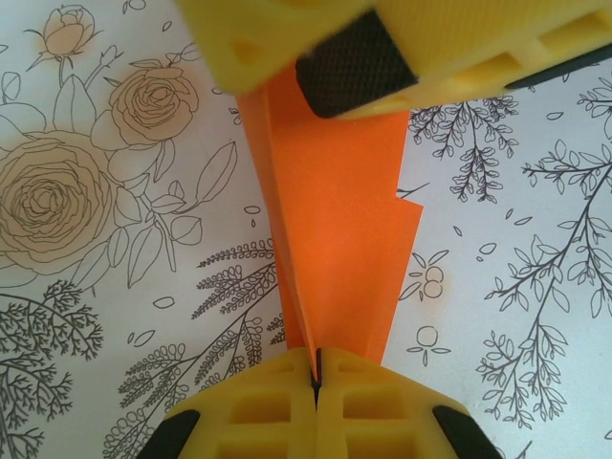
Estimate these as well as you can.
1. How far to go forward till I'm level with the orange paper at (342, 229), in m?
Roughly 0.024 metres.
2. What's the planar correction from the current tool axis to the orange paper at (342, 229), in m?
0.007 metres right; 0.026 metres up.
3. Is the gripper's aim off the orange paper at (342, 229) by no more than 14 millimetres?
no
